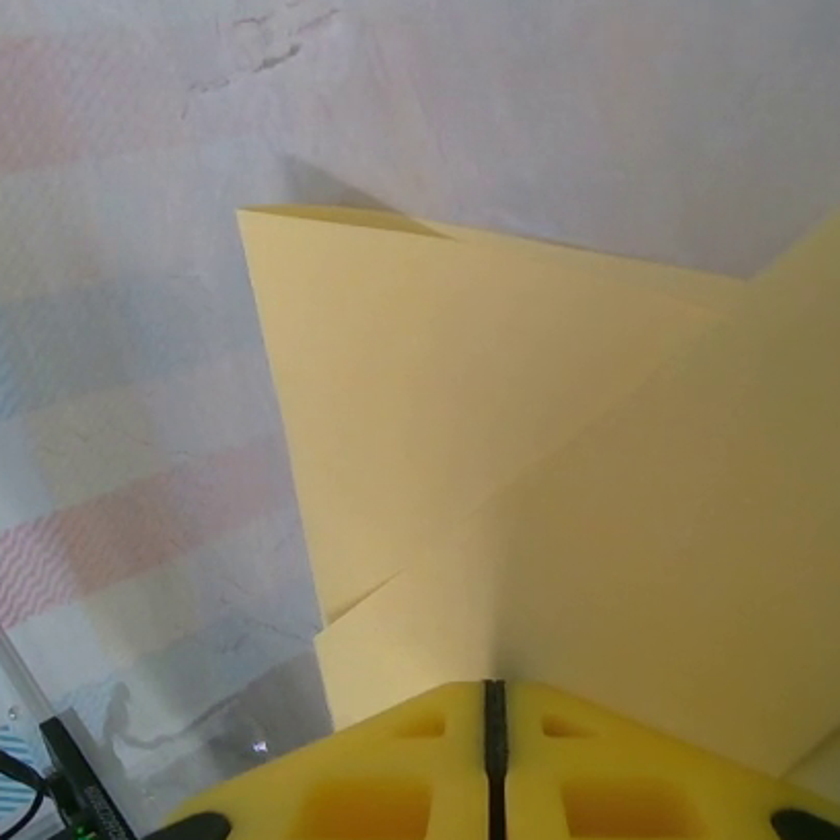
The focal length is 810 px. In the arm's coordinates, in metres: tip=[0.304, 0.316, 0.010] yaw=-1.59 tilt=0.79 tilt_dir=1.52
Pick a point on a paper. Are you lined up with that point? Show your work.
Paper: pixel (661, 460)
Spot straight below the gripper: (513, 715)
Gap right in the picture ~ 0.018 m
Gap up in the picture ~ 0.040 m
Picture right, in the arm's axes = (cos(yaw), sin(yaw)) = (cos(-1.59), sin(-1.59)) = (-0.019, -1.000)
Picture up, in the arm's axes = (-sin(yaw), cos(yaw)) = (1.000, -0.019)
Move = gap right * picture right + gap up * picture up = 0.018 * (-0.019, -1.000) + 0.040 * (1.000, -0.019) = (0.040, -0.019) m
Goal = tip + move = (0.304, 0.316) + (0.040, -0.019) = (0.344, 0.297) m
Length of the move = sqrt(0.040**2 + (-0.019)**2) = 0.044 m
Lined up (within 0.02 m)? 0.044 >= 0.02, so no
